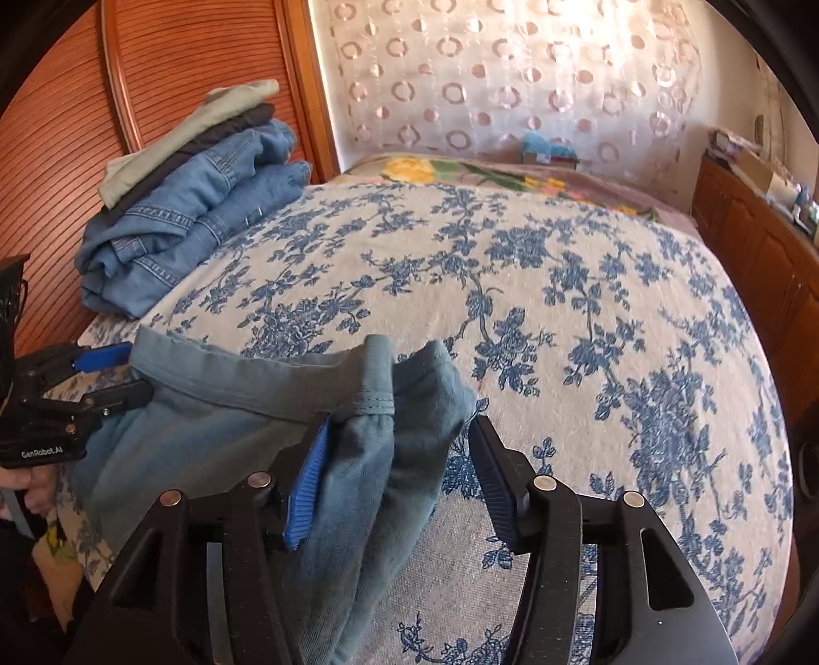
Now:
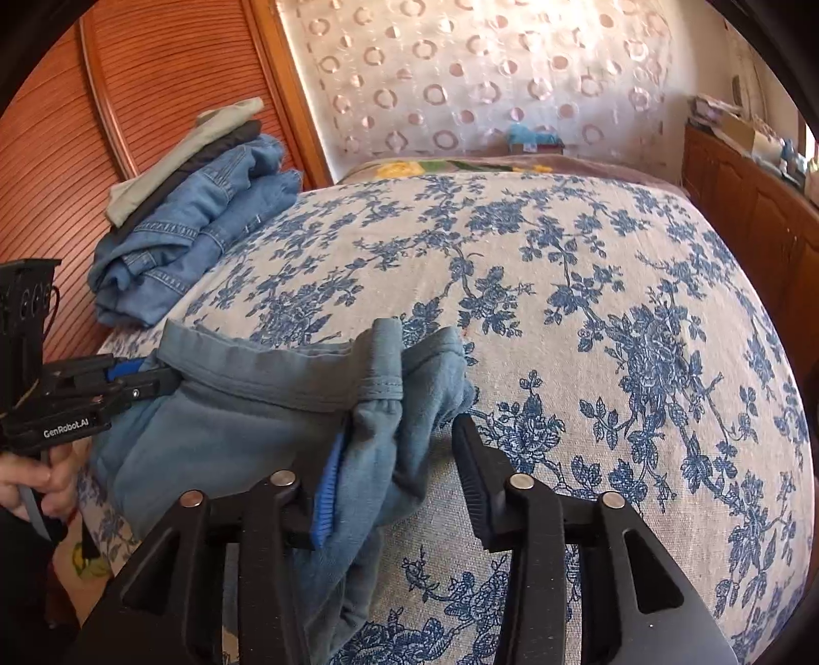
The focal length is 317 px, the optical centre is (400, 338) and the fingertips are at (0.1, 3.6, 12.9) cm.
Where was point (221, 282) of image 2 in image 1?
[214, 279]
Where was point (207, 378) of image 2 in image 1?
[184, 386]
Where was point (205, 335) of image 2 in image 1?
[183, 342]
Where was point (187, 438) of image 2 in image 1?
[164, 449]
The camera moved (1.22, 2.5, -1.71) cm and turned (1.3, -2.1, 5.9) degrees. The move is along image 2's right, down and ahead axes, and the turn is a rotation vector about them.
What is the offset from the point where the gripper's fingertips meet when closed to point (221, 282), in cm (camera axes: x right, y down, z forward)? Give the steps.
Match in image 1: (214, 279)
Lens distortion: too large to triangulate
Depth by eye ≈ 27.7 cm
Right of the camera ≈ -18.0 cm
Down from the camera ≈ -5.7 cm
Offset = (right, down, depth) − fingertips = (-18.0, -5.7, 27.7) − (0.1, 3.6, 12.9) = (-18.1, -9.3, 14.8) cm
Between the fingers? no
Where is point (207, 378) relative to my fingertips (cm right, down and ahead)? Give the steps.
Match in image 1: (184, 386)
Lens distortion: too large to triangulate
Depth by eye ≈ 15.6 cm
Right of the camera ≈ -11.1 cm
Down from the camera ≈ 2.3 cm
Offset = (right, down, depth) − fingertips = (-11.1, 2.3, 15.6) − (0.1, 3.6, 12.9) = (-11.2, -1.3, 2.7) cm
Between the fingers? no
